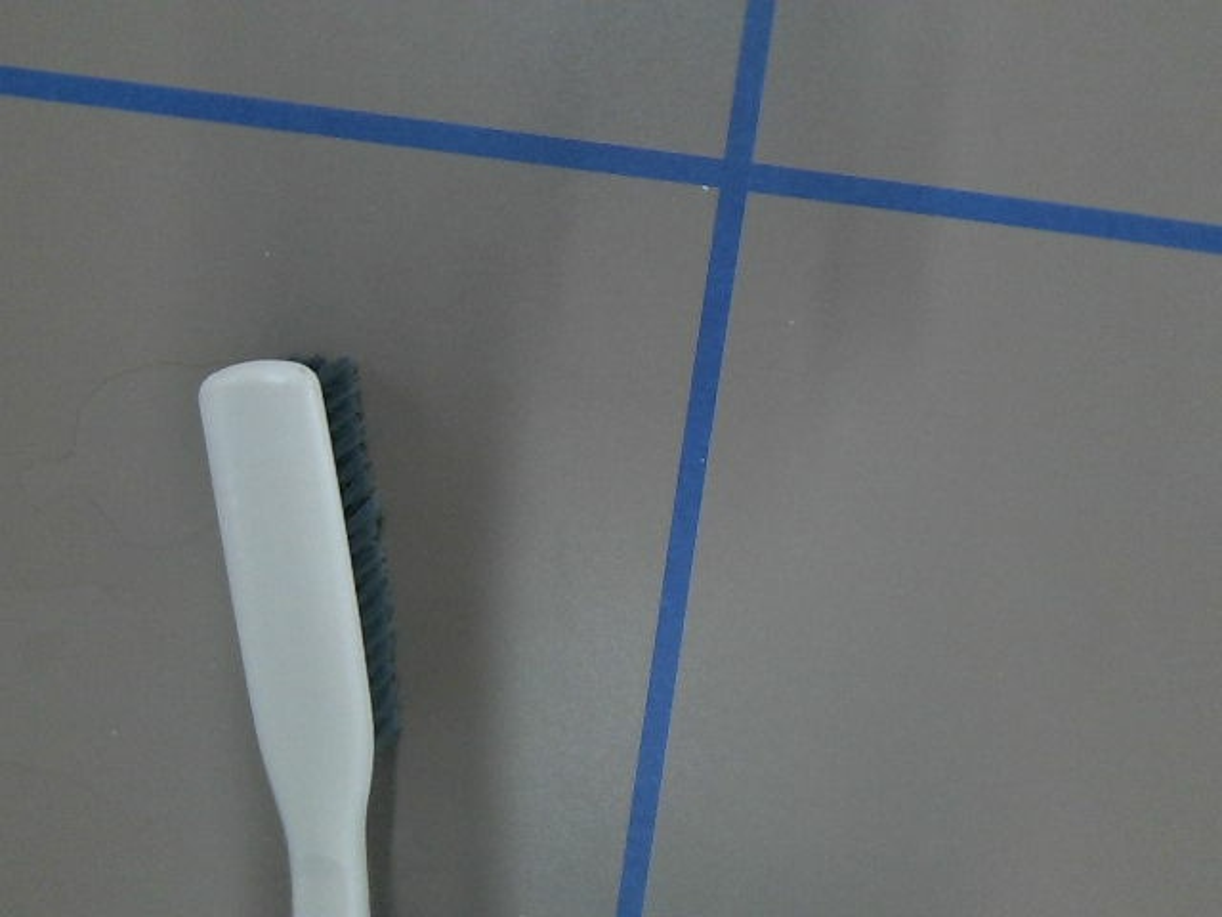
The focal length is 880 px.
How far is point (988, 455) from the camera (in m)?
0.32
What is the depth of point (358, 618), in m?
0.29
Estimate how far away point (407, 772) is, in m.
0.34
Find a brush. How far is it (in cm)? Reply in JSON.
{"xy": [298, 514], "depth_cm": 27.9}
